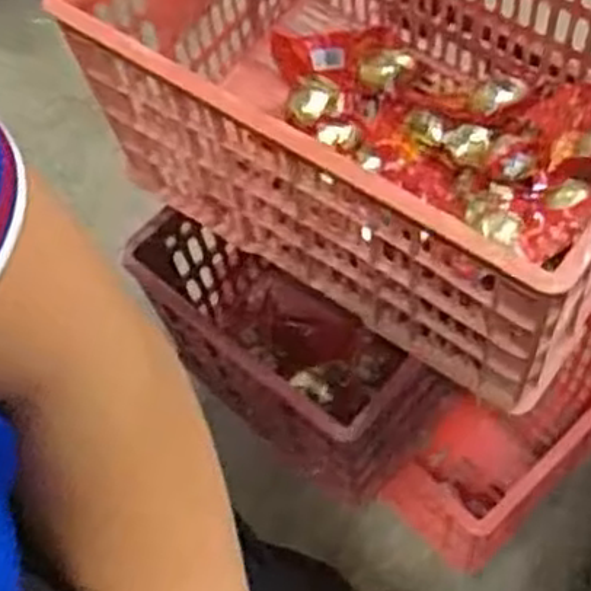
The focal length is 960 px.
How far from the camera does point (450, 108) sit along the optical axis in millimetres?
912

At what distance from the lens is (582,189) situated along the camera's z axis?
2.406ft

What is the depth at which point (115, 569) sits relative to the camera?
336 millimetres

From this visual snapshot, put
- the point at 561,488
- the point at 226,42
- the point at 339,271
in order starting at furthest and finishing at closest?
the point at 561,488
the point at 226,42
the point at 339,271

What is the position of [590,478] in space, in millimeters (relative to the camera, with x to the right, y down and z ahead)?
(392, 243, 1248)

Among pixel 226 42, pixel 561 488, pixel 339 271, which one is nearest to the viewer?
pixel 339 271

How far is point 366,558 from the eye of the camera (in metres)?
1.264

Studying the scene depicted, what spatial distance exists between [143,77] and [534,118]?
343 mm

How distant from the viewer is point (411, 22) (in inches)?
38.01

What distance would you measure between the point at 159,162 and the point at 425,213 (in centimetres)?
32.0

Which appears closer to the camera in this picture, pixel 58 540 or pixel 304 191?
pixel 58 540

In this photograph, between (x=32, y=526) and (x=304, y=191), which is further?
(x=304, y=191)

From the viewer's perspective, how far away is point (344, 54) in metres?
0.923

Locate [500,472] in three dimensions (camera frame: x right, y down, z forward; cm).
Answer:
(28.0, 24.1, 129.0)

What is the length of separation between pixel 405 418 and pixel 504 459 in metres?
0.334

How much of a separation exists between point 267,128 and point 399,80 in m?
0.295

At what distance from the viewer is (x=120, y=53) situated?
72.8 cm

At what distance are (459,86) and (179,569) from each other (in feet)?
2.296

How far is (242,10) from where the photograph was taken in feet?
3.104

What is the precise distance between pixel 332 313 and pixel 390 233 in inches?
17.82

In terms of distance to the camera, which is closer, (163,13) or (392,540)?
(163,13)

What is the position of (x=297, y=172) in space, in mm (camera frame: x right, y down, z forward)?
(3, -92, 725)

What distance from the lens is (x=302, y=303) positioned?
1.139 metres
